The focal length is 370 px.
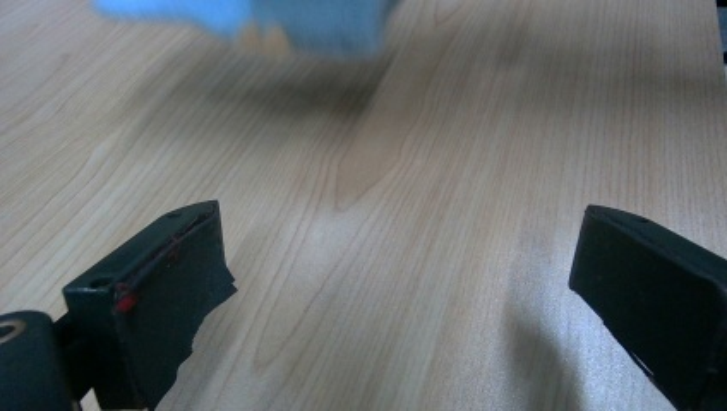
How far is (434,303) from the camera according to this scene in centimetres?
11.6

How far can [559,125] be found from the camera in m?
0.151

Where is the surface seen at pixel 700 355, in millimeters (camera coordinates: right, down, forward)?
(55, 25, 61)

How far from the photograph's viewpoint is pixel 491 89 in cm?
16.8

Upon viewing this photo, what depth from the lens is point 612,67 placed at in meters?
0.167

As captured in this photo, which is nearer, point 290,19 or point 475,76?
point 290,19

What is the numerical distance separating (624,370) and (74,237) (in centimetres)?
19.7

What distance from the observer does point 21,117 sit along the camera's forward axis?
0.204m

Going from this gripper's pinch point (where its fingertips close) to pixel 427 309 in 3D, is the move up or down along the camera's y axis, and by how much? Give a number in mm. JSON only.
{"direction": "down", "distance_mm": 25}

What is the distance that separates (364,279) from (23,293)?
0.128 meters

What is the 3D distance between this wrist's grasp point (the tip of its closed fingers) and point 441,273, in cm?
2.3

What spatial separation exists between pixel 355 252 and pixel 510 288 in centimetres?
5.1

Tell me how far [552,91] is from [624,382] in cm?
11.8

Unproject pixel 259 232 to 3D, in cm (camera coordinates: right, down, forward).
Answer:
(-3.9, 1.0, 14.0)

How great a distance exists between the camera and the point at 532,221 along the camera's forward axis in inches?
5.04

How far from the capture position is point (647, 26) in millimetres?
180

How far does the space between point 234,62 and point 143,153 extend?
0.072m

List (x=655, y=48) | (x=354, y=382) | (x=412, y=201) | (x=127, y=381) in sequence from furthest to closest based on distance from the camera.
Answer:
(x=655, y=48) > (x=412, y=201) > (x=354, y=382) > (x=127, y=381)

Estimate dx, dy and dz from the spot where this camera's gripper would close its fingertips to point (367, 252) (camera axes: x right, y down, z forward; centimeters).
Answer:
(-0.8, 0.9, 1.6)

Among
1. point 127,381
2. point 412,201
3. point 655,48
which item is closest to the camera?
point 127,381

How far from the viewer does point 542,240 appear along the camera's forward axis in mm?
124

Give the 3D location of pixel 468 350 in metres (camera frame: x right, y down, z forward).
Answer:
(0.030, 0.042, 0.107)

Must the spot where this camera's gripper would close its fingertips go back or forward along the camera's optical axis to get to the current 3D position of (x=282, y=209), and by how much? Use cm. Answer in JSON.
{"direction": "forward", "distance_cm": 3.1}

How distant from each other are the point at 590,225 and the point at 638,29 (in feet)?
0.509

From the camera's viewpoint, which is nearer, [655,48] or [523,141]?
[523,141]

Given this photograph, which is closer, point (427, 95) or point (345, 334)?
point (345, 334)

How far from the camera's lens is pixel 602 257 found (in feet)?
0.267
